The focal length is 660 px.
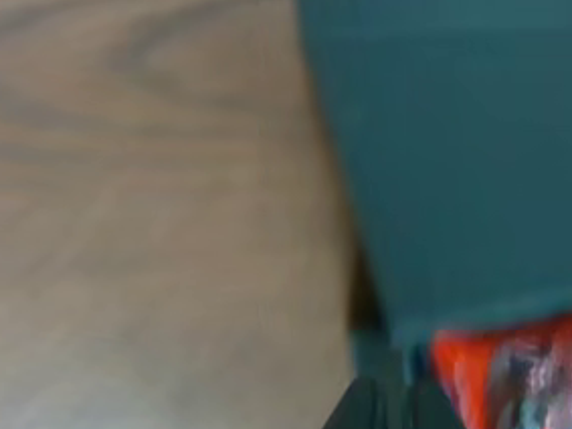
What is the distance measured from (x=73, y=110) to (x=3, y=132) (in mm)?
33

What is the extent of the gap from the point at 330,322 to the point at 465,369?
3.11 inches

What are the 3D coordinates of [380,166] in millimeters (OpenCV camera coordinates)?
(49, -24, 326)

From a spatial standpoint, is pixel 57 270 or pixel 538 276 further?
pixel 57 270

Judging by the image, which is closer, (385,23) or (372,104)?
(372,104)

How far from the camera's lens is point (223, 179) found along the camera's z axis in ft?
1.166

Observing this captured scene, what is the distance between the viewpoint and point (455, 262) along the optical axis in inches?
11.84

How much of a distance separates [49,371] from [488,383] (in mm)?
207

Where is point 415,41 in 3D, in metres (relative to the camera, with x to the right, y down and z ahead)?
(0.076, -0.101, 0.374)

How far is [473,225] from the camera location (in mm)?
313

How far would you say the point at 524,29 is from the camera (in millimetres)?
390

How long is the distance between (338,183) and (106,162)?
4.73 inches

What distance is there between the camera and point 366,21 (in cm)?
37.4

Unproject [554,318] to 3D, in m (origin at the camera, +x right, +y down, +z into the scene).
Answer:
(0.138, 0.054, 0.324)

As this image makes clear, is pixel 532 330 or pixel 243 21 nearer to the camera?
pixel 532 330

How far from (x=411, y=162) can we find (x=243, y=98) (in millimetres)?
99

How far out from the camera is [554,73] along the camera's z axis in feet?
1.225

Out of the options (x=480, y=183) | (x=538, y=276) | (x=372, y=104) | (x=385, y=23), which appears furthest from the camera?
(x=385, y=23)

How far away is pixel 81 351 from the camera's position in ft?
1.103

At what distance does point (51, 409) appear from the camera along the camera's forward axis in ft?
1.088

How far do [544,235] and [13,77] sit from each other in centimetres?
27.4

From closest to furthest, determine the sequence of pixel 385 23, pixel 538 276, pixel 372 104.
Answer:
1. pixel 538 276
2. pixel 372 104
3. pixel 385 23

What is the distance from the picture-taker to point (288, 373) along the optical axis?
0.351 meters
